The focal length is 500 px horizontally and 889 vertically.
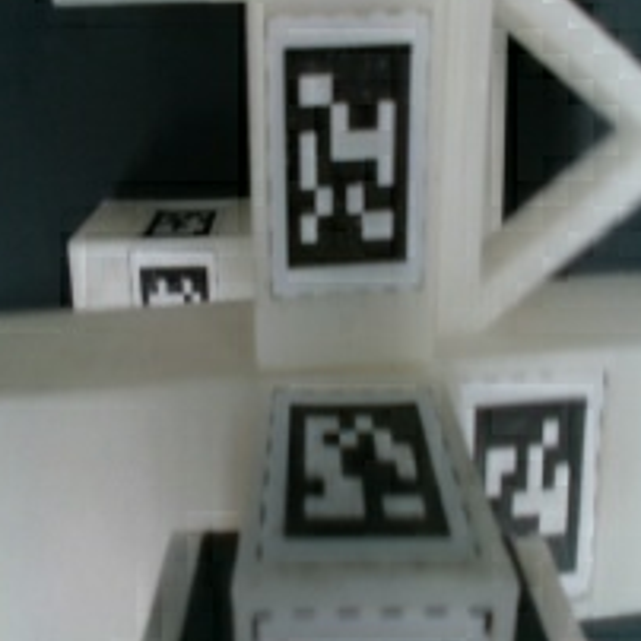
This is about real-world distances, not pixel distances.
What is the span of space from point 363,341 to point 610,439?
0.046 m

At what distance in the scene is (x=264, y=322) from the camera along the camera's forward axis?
8.4 cm

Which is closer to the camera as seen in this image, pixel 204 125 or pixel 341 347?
pixel 341 347

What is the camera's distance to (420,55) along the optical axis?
78 millimetres

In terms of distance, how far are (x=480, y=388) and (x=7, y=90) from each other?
0.540 ft

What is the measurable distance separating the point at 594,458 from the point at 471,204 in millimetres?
34

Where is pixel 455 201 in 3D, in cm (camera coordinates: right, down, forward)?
(2.3, -1.2, 8.6)

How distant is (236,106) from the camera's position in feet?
0.564

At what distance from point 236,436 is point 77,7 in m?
0.126

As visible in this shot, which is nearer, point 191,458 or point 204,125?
point 191,458

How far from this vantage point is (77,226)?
0.176 m

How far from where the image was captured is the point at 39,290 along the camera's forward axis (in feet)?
0.588

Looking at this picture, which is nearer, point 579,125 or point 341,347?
point 341,347

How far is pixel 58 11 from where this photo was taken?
0.166 metres

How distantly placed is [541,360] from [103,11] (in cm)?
14.9

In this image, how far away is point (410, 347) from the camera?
86mm

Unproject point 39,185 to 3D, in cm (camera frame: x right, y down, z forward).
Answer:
(-9.7, -2.6, 17.4)

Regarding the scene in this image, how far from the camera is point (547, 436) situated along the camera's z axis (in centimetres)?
8.9

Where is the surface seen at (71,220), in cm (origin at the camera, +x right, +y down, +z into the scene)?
(-8.7, -2.0, 17.6)

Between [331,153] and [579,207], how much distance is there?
0.047m

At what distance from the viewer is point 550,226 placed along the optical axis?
9.2 centimetres
